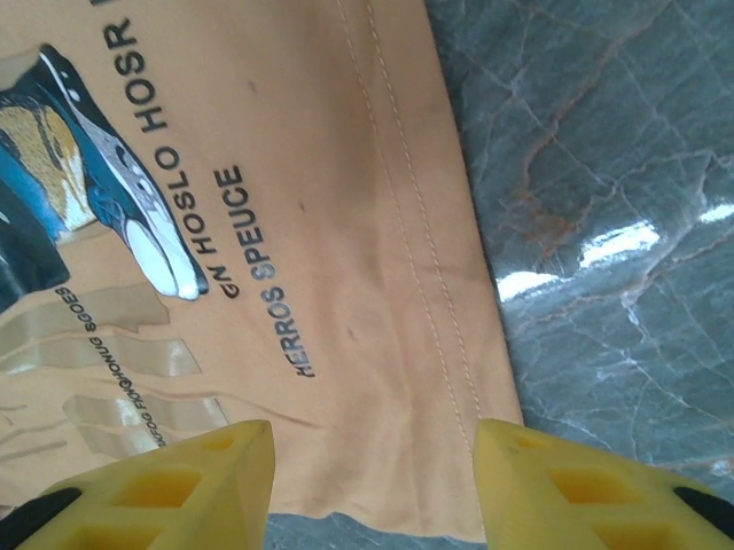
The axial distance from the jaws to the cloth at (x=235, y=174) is 60mm.
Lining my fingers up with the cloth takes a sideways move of 40mm to the left.
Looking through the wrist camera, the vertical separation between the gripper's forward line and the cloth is 41mm up.
